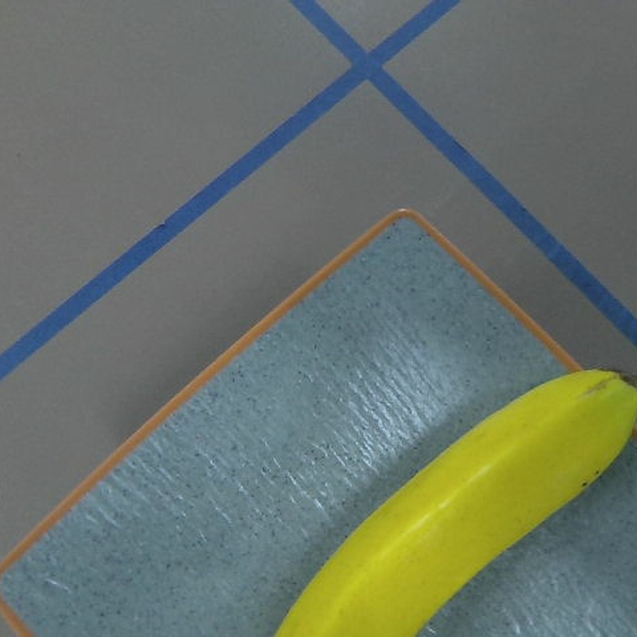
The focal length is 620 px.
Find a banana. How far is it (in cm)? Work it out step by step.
Pixel: (536, 451)
Endpoints: (425, 468), (498, 554)
Apparent size = sqrt((498 - 425)^2 + (554 - 468)^2) = 113 px
Physical size: about 3.9 cm
Depth = focal length * physical size / apparent size = 620 * 3.9 / 113 = 21.4 cm
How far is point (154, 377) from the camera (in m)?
0.29
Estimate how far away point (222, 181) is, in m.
0.31
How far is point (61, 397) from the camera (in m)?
0.29
